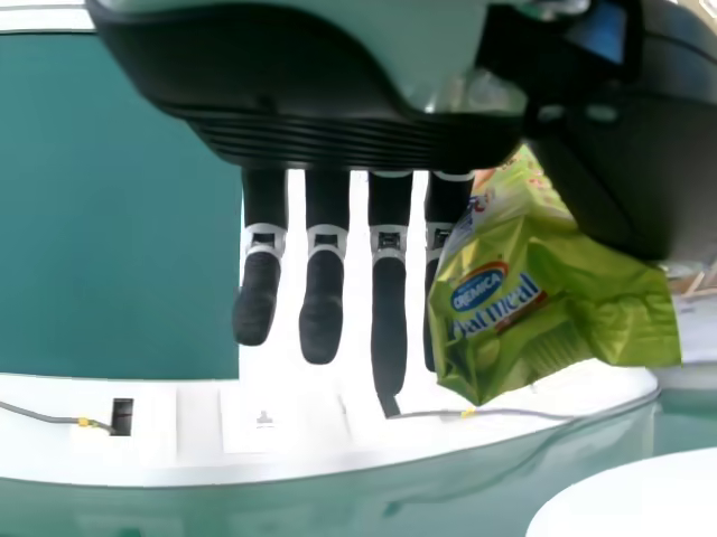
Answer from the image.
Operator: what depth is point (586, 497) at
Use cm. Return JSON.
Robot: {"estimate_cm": 25.0}
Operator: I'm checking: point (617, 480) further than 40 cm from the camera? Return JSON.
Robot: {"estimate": false}
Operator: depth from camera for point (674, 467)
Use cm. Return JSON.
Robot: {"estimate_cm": 25.8}
